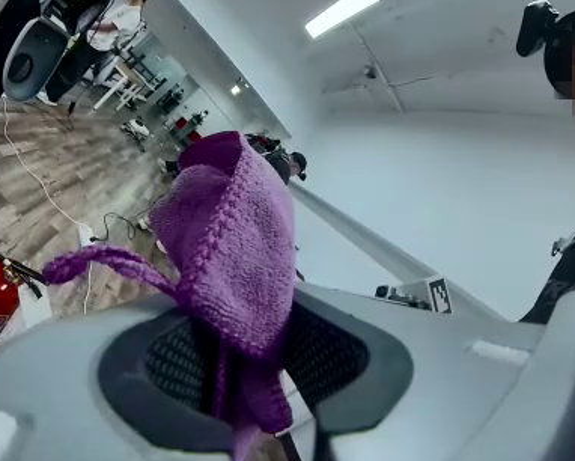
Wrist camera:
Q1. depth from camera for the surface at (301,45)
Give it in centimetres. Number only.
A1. 301.8

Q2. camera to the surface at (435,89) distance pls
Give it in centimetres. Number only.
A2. 198.6

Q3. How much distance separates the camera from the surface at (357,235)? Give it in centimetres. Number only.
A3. 213.8

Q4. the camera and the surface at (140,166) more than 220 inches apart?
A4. no

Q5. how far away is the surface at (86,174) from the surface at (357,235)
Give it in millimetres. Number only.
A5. 2479

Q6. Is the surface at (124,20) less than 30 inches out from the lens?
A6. no

